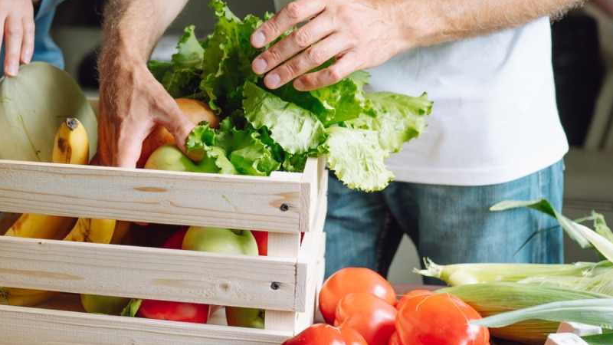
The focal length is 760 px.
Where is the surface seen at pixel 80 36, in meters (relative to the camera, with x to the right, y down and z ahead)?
(-1.00, -0.60, 3.32)

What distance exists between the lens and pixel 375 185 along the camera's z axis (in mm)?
933

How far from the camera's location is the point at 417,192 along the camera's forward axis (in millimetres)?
1357

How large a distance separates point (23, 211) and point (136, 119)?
177 millimetres

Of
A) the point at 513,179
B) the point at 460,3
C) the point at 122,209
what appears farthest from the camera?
the point at 513,179

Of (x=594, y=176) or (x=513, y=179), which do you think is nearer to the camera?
(x=513, y=179)

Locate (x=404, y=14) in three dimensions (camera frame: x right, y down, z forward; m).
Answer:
(0.13, -0.21, 1.03)

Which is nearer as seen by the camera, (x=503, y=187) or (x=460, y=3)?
(x=460, y=3)

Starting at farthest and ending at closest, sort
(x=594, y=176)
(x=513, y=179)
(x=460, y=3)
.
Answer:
(x=594, y=176), (x=513, y=179), (x=460, y=3)

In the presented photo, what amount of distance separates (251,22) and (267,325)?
1.31 ft

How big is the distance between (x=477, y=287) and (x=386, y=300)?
0.13m

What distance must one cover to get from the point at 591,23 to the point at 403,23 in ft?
9.08

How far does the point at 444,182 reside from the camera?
1.32 metres

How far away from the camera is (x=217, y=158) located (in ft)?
2.91

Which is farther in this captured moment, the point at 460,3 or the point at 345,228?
the point at 345,228

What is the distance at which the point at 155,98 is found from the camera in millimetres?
944

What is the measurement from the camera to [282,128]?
898 mm

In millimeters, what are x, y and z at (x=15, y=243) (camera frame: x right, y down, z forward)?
(-346, 85, 892)

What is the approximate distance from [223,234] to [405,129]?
0.98ft

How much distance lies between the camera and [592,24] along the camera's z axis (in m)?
3.50

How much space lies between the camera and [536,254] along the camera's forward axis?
54.3 inches

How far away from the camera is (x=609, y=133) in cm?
348

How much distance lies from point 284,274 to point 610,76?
301 centimetres
